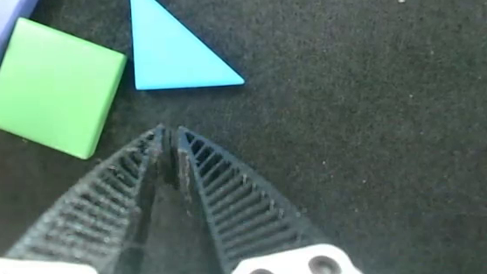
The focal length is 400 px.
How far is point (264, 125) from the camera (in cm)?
13.6
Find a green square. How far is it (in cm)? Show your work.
Position in the image: (56, 86)
Endpoints: (0, 69), (110, 109)
Size in pixels = √((110 - 0)² + (109 - 69)²) = 117 px
Physical size ≈ 3.8 cm
Depth = focal length × physical size / size in pixels = 400 × 3.8 / 117 = 13.0 cm
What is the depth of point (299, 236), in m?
0.09
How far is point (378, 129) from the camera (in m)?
0.14
